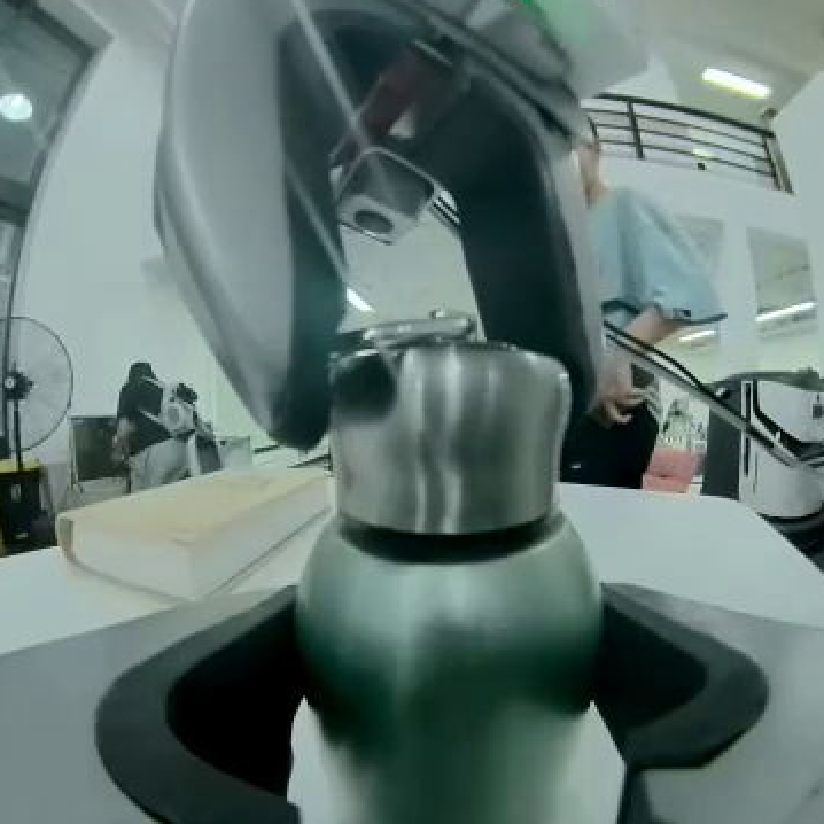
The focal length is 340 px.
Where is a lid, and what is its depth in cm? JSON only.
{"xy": [451, 441], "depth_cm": 6.4}
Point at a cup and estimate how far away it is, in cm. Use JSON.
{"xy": [446, 625], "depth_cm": 6.3}
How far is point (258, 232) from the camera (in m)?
0.035
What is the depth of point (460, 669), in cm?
6.2
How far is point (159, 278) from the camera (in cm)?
227.2
